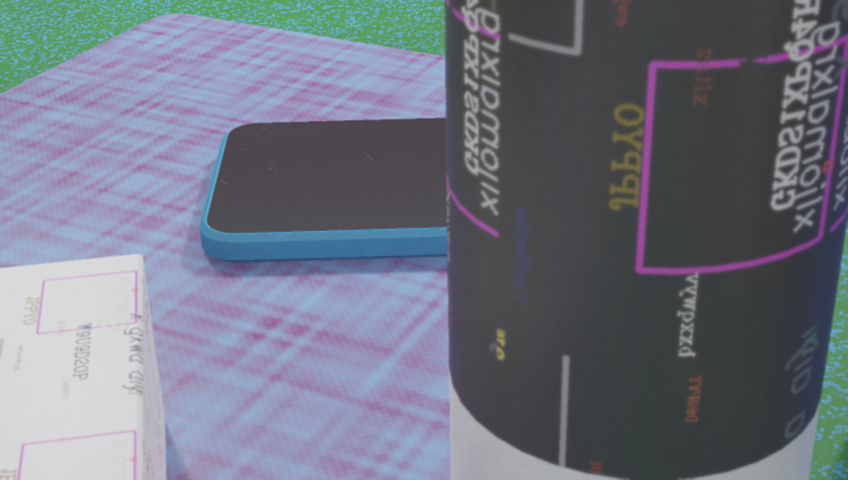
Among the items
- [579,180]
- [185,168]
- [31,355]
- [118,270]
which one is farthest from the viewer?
[185,168]

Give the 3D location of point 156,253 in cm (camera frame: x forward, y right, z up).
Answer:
(33.8, -6.8, -0.3)

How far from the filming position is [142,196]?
36.7 centimetres

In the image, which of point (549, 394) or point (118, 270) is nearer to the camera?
point (549, 394)

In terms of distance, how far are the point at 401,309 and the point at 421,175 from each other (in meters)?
0.06

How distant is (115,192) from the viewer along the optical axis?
36.9 centimetres

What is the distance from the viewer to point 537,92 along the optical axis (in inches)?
6.72

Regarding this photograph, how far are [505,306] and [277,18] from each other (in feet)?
1.08

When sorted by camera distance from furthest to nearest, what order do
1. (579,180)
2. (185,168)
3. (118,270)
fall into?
(185,168), (118,270), (579,180)

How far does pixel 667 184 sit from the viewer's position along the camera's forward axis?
17.0 centimetres

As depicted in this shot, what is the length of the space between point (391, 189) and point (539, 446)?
0.527ft

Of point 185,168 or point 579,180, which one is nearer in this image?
point 579,180

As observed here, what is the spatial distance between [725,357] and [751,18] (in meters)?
0.05

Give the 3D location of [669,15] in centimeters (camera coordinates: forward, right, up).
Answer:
(15.9, 2.9, 2.7)

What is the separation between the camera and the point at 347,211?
33.8 cm

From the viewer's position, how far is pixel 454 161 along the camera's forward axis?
7.59 inches

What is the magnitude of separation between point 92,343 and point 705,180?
112 mm

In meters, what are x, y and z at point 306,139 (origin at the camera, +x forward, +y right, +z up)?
(0.378, -0.033, 0.028)

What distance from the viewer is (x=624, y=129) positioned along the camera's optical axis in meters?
0.17

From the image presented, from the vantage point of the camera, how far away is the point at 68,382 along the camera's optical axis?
0.715 feet

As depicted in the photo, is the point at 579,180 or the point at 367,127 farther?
the point at 367,127

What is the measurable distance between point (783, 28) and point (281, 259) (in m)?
0.19

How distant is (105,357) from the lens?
22.4cm
